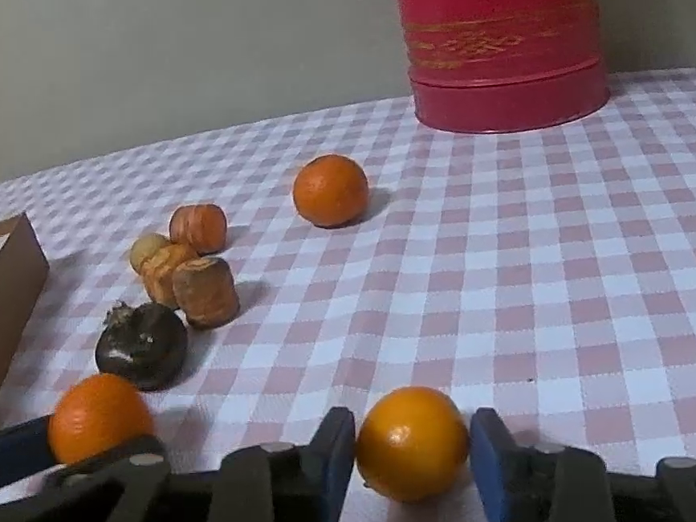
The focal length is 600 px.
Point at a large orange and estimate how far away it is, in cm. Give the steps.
Location: (331, 190)
Edges: (294, 205), (365, 177)
Span in pixels = √((365 - 294)² + (205 - 177)²) = 76 px
Real span ≈ 4.1 cm
Distance = focal length × real span / span in pixels = 600 × 4.1 / 76 = 32.4 cm
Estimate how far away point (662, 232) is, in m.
0.261
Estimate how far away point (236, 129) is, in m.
0.536
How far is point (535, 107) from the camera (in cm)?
38.6
